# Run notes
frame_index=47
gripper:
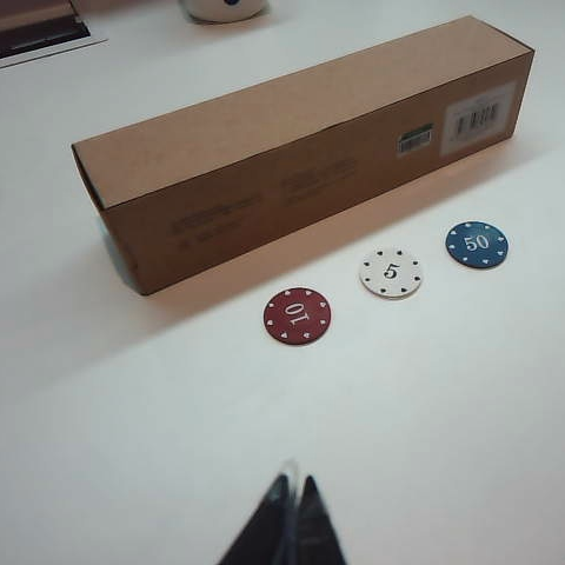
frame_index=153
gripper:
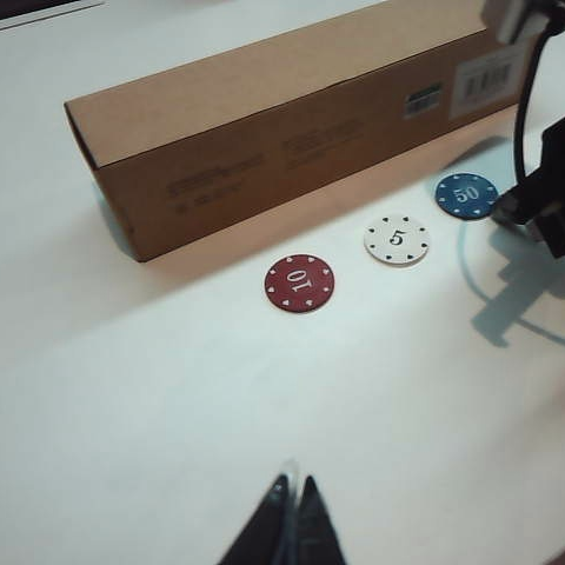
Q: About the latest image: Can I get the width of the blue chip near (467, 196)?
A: 3.6 centimetres
